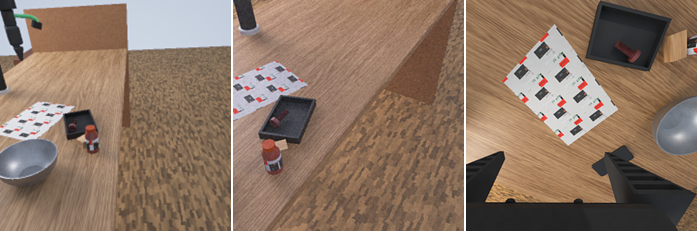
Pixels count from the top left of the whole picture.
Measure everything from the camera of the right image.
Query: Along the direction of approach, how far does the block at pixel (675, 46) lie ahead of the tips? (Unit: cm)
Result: about 24.1 cm
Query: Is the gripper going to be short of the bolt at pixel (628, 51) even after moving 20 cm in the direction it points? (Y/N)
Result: Y
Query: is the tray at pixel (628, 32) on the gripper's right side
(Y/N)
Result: Y
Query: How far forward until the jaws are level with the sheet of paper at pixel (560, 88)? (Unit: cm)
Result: about 26.8 cm
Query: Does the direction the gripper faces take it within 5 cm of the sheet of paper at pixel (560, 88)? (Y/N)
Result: Y
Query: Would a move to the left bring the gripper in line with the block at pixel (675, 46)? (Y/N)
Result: N
